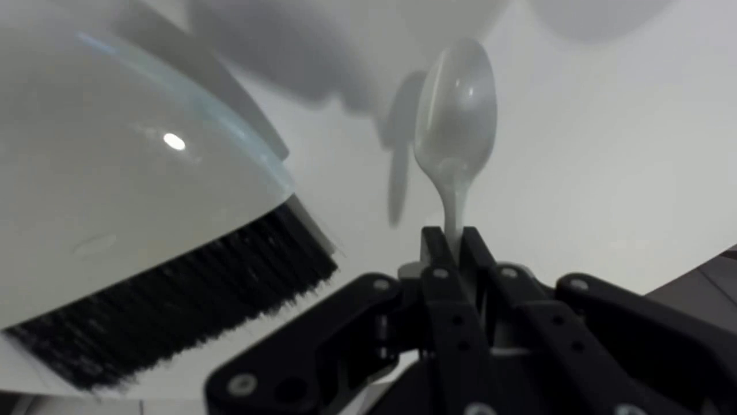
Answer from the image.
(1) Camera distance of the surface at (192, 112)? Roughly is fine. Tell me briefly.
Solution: Measured from the camera, the surface at (192, 112) is 14 cm away.
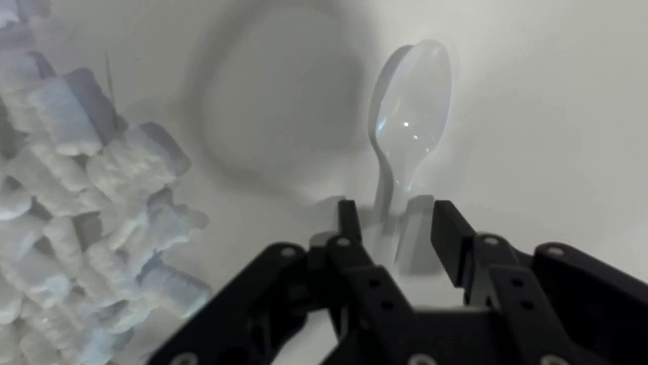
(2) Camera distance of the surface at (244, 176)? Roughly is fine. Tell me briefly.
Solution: Measured from the camera, the surface at (244, 176) is 17 cm away.
